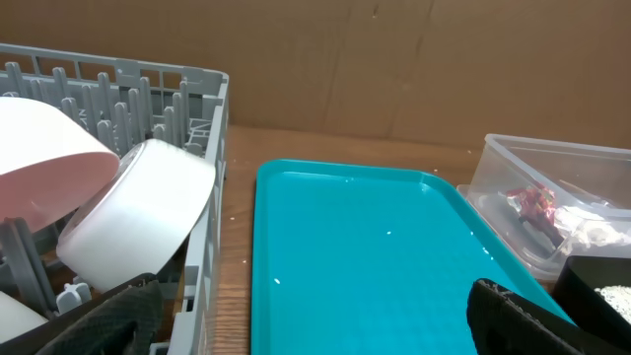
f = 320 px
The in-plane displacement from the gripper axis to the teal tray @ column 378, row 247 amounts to 7.0 centimeters to the right and 15.9 centimeters down.
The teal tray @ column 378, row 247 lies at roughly 36.5 centimeters from the camera.
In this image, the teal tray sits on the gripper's right.
